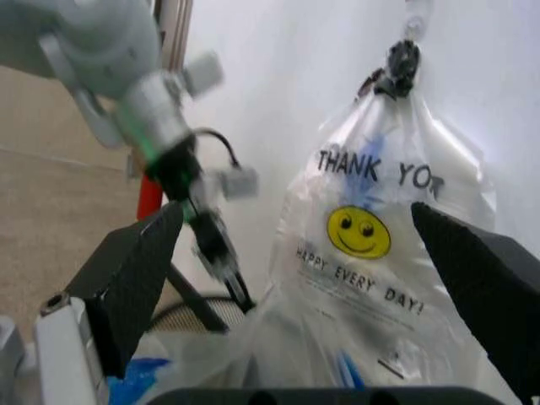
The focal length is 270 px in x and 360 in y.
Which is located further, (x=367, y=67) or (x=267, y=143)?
(x=267, y=143)

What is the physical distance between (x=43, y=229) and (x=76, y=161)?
3.971 feet

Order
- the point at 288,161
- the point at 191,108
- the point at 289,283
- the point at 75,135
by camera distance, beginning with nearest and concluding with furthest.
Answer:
the point at 289,283, the point at 288,161, the point at 191,108, the point at 75,135

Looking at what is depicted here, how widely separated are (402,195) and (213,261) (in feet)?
0.92

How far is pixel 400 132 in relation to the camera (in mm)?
432

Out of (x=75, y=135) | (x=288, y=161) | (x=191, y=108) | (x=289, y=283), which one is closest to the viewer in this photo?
(x=289, y=283)

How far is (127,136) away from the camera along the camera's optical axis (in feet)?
0.97

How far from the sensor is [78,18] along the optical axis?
0.26 meters

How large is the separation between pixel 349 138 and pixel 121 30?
1.212 feet

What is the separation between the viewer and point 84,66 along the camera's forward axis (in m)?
0.27

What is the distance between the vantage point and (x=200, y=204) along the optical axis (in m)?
0.31

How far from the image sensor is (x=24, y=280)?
0.74m

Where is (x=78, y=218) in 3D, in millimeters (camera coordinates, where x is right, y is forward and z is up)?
(-810, 1179, -44)

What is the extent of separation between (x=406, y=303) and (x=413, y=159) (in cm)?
15.7

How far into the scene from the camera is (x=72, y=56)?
0.885 feet

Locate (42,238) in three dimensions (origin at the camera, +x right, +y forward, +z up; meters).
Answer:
(-0.781, 0.955, -0.089)

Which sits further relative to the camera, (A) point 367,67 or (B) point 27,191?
(B) point 27,191

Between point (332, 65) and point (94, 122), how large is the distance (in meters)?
0.45

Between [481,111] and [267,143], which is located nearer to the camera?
[481,111]

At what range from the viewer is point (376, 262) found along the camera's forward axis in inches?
16.38

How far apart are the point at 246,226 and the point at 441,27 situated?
1.661 ft

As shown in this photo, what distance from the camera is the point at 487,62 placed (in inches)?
15.64

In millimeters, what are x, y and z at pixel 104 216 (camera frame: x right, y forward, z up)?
(-754, 1275, -42)
